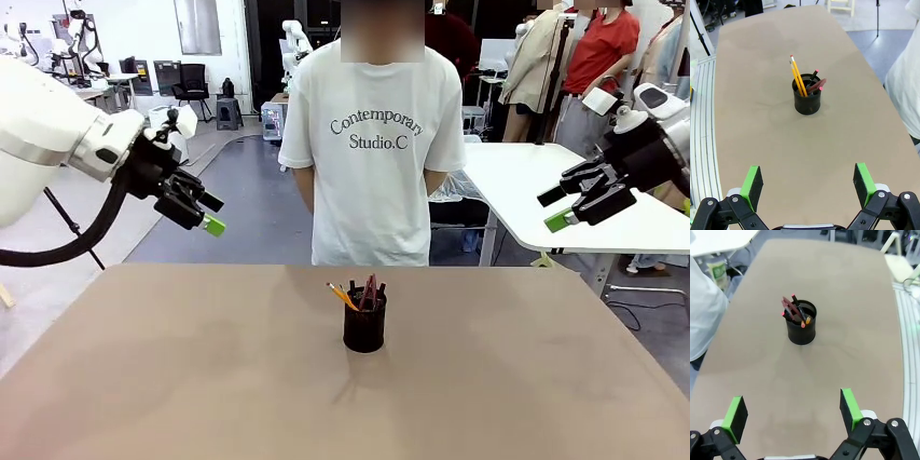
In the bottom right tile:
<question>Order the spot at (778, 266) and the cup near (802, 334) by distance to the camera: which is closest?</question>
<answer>the cup near (802, 334)</answer>
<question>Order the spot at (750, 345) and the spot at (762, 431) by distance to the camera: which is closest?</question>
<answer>the spot at (762, 431)</answer>
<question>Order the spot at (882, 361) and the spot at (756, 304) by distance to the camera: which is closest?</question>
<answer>the spot at (882, 361)</answer>
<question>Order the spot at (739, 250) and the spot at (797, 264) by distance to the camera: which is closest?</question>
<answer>the spot at (797, 264)</answer>
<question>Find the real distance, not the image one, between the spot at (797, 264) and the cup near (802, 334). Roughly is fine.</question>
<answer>378mm</answer>
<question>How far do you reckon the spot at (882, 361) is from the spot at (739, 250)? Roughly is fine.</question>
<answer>2771mm</answer>
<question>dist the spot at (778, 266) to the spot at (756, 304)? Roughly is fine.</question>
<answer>219mm</answer>
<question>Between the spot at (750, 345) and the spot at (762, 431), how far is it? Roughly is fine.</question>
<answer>249mm</answer>
